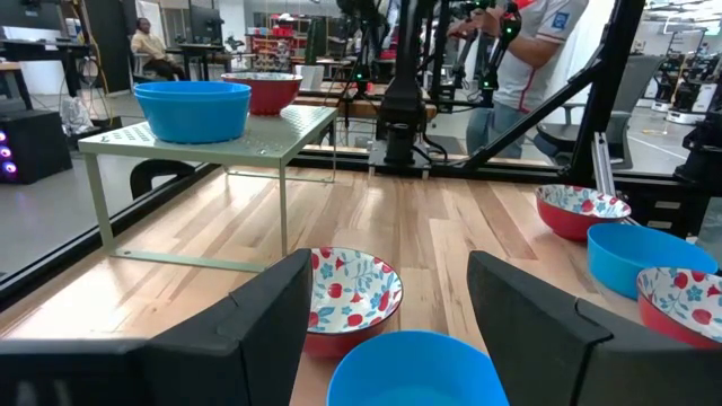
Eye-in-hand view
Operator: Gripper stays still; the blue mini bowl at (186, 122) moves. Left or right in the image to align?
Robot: Right.
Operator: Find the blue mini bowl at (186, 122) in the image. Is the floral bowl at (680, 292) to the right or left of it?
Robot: Right.
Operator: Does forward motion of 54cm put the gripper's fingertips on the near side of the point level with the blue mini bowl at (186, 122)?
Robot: No.
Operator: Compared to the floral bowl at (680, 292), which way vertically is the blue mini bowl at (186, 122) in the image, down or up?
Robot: Up.
